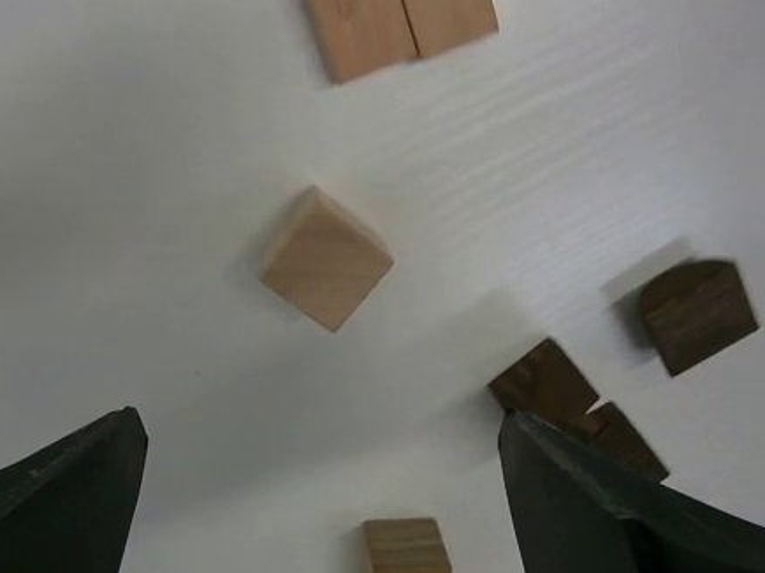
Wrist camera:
Q: Knock the tan block at <407, 558> into the dark brown block at <697, 311>: which way does the dark brown block at <697, 311> go on camera, right or left? Format: JSON
A: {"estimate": "right"}
Q: Which side of the small tan cube at <326, 259> would I tap, right or left as seen in the image, to move it closer to the dark brown block at <697, 311>? Format: JSON
A: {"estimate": "left"}
Q: Once the picture is rotated 180 degrees, which would have the smaller top-origin y pixel value, the tan block at <407, 558> or the small tan cube at <326, 259>? Format: JSON
A: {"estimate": "the tan block"}
Q: Reading the picture upward from its lower edge, which comes last, the dark brown block at <697, 311> or the tan block at <407, 558>? Format: JSON
A: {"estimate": "the dark brown block"}
